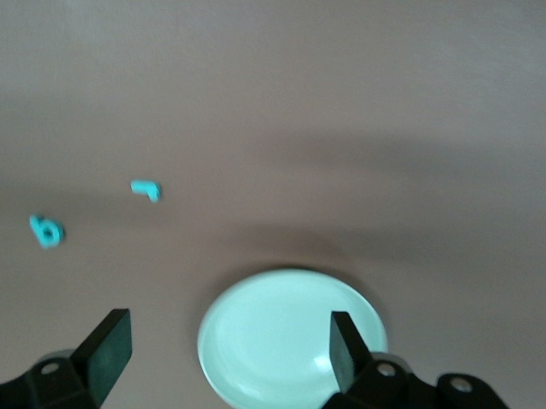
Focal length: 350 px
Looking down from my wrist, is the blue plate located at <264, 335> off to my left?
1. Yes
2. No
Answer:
2
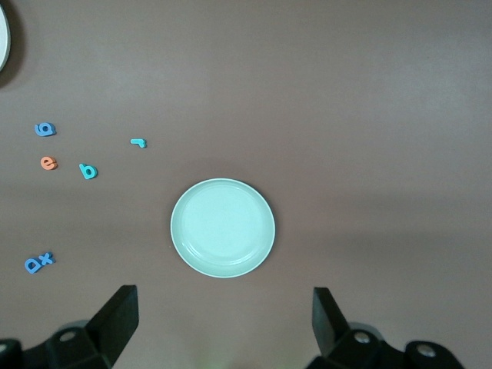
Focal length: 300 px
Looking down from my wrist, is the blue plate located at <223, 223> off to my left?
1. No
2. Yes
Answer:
2
